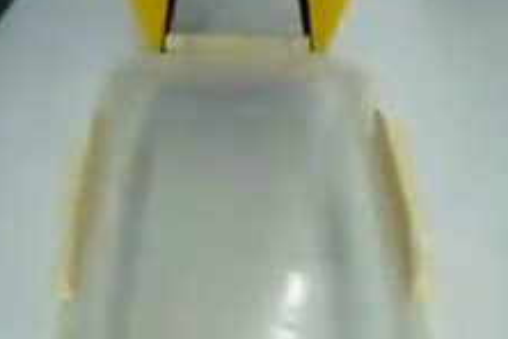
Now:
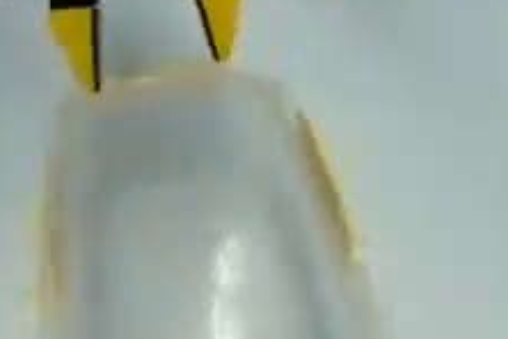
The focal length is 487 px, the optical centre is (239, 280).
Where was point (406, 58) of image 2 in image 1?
out of view
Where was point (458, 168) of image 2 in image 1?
out of view
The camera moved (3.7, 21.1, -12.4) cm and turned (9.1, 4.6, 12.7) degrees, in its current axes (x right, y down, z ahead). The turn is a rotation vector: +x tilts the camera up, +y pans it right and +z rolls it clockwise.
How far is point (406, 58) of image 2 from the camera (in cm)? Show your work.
Same point in image 1: out of view, so can't triangulate
Depth: about 35.3 cm
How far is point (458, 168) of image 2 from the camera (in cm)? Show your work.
Same point in image 1: out of view, so can't triangulate
Depth: about 28.8 cm
